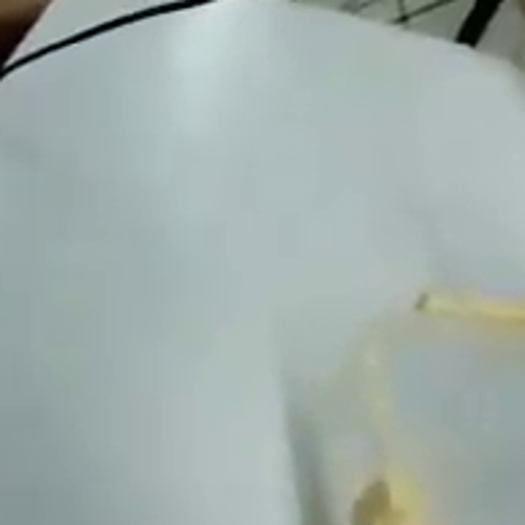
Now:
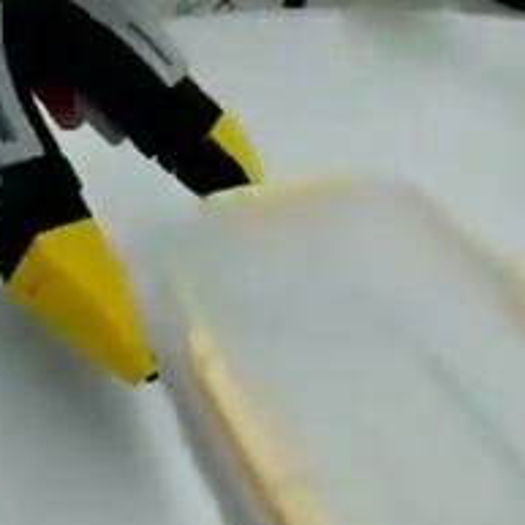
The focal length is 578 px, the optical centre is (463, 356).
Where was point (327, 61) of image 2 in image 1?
[496, 123]
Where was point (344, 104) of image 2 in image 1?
[505, 181]
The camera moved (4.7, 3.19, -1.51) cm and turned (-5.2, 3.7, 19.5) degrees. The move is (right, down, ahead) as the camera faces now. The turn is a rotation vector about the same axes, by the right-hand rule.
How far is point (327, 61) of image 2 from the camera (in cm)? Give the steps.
Match in image 1: (496, 123)
Lens distortion: too large to triangulate
Estimated depth: about 46.8 cm
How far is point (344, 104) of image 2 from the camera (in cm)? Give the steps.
Match in image 1: (505, 181)
Lens distortion: too large to triangulate
Estimated depth: about 40.9 cm
